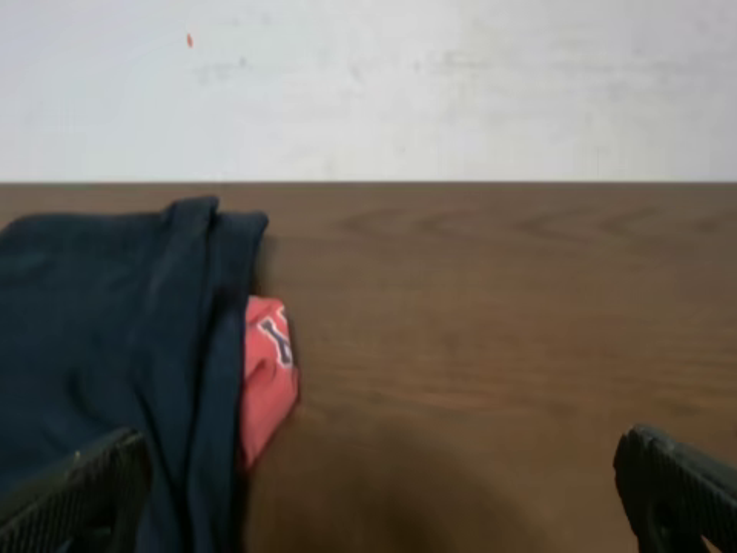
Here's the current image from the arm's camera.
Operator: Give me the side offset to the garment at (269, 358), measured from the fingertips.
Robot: 8.1 cm left.
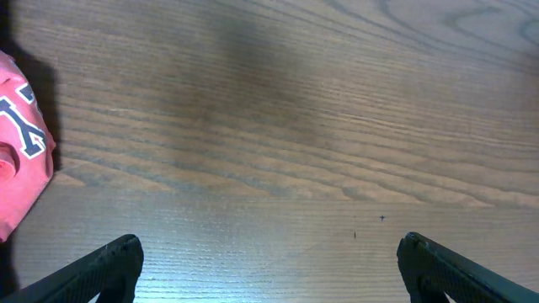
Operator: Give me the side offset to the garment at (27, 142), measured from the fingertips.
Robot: 17.7 cm left.
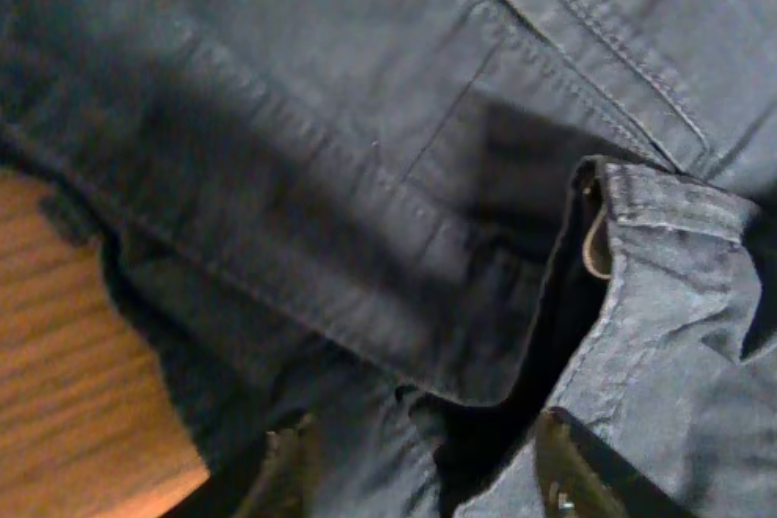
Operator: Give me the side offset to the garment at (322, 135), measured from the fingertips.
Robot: 2.4 cm left.
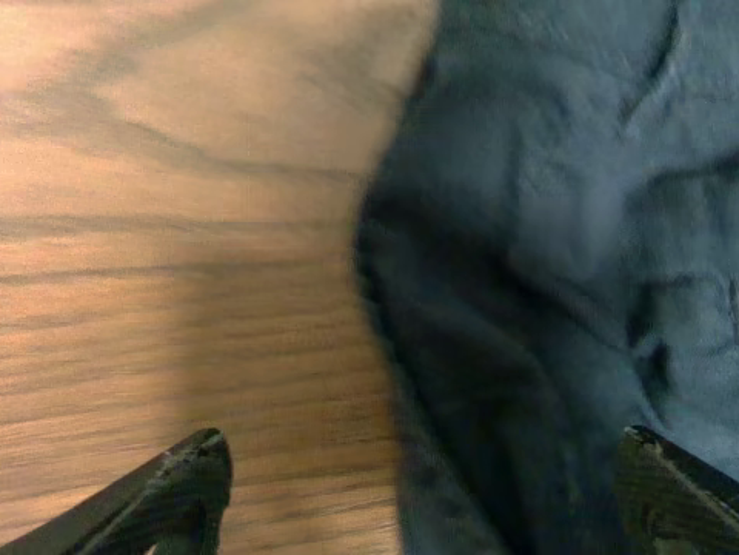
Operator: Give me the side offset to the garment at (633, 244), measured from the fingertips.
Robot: 6.4 cm right.
